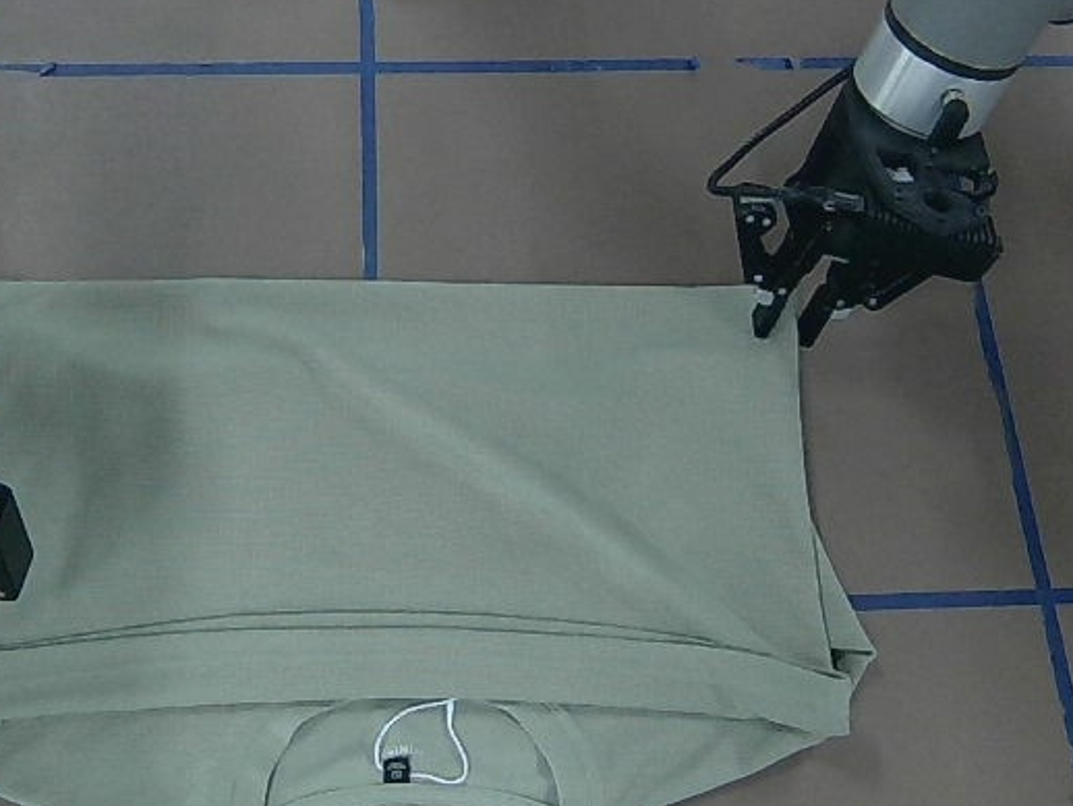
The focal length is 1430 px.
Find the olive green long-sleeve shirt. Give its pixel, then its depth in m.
(527, 560), 0.844 m
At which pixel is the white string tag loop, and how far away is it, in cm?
(394, 769), 79.0 cm
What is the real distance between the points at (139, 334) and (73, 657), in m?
0.209
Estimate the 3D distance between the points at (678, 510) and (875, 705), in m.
0.159
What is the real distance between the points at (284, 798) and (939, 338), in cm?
50.4
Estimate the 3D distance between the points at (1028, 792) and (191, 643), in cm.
48.1
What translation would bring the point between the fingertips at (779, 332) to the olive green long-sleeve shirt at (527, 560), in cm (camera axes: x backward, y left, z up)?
6.3, 16.3, -13.9
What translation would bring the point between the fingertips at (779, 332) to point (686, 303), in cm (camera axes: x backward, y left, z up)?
-1.0, 5.8, 1.9
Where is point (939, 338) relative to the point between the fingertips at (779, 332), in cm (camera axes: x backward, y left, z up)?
-2.1, -10.8, -0.3
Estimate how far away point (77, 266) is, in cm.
92.5
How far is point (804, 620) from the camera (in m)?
0.831
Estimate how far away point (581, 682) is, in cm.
81.0
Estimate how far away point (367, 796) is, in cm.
78.7
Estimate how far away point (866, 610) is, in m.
0.847
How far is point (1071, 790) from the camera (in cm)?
81.1
